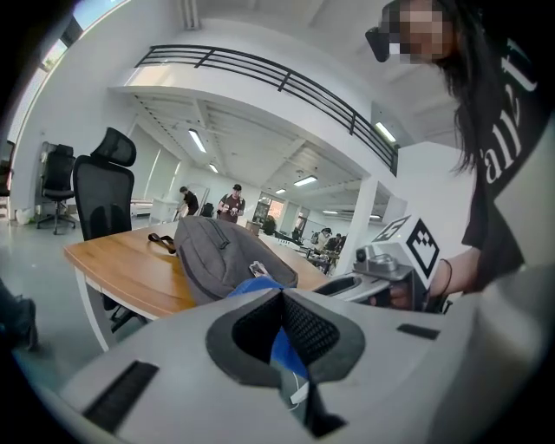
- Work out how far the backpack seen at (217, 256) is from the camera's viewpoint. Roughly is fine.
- Close to 25 centimeters.
